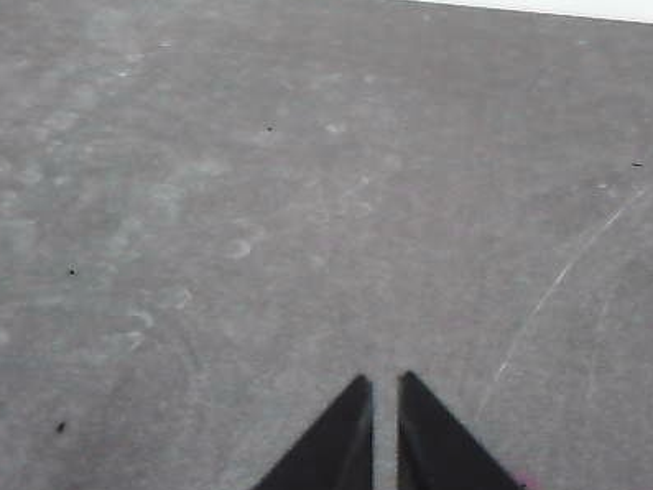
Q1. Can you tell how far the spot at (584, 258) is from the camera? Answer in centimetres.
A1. Approximately 35.8 cm.

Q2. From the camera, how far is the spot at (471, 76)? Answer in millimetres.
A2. It's 539 mm away.

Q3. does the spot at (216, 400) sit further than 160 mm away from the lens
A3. Yes

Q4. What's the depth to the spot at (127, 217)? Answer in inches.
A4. Roughly 14.5 in.

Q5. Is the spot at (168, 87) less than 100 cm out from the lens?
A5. Yes

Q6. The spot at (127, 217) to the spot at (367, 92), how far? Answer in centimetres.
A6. About 20.7 cm.

